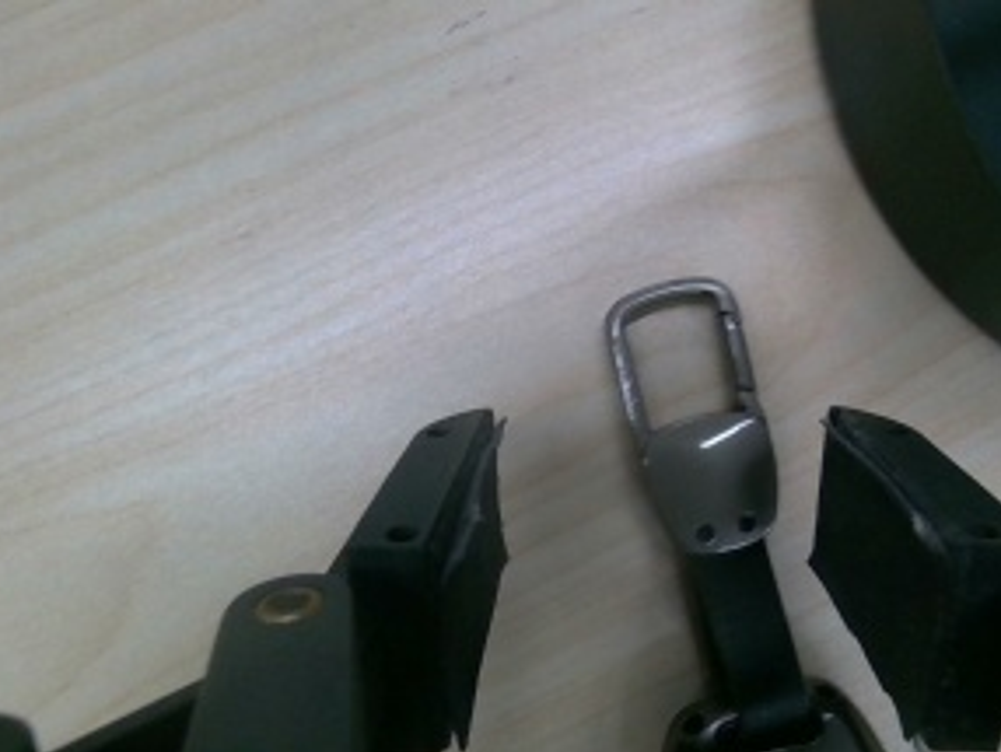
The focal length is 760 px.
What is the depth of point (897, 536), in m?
0.079
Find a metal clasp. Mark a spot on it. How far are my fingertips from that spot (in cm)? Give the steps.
Where the fingertips would meet: pixel (653, 470), depth ≈ 11.4 cm
Metal clasp: pixel (708, 452), depth ≈ 11.6 cm
Ahead = object depth - fingertip depth = 11.6 - 11.4 = 0.2 cm
Right of the fingertips ≈ 0.9 cm
Down from the fingertips ≈ -0.2 cm
Straight-line distance = √(ahead² + right² + down²) = √(0.2² + 0.9² + (-0.2)²) = 0.9 cm
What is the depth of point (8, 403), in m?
0.117
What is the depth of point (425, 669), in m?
0.074
